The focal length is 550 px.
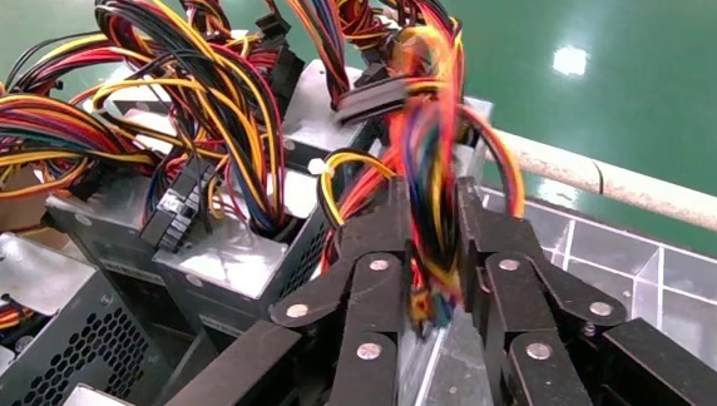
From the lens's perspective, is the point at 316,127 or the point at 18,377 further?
the point at 316,127

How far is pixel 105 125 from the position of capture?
279mm

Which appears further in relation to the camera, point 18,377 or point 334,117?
point 334,117

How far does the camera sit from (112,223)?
11.47 inches

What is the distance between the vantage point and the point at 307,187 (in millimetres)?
315

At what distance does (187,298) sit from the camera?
1.026ft

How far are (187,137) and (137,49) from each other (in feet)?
0.165

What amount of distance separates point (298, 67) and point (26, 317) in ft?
0.661

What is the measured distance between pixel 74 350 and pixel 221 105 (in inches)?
5.31

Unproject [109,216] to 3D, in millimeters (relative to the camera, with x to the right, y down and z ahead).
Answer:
(-128, 7, 292)

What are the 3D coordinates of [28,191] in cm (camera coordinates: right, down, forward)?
(-16.2, -0.6, 27.9)

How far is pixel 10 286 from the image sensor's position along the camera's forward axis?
26.6cm

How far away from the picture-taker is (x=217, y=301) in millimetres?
294

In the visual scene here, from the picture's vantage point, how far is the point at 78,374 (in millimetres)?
275

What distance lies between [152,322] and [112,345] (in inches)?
3.38

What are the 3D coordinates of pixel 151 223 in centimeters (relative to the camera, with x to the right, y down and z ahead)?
(-10.3, 1.0, 28.0)

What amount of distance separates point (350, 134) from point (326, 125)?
0.059 ft

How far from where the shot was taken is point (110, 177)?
30.5 centimetres

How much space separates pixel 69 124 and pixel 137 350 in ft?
0.420

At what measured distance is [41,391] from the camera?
0.851ft
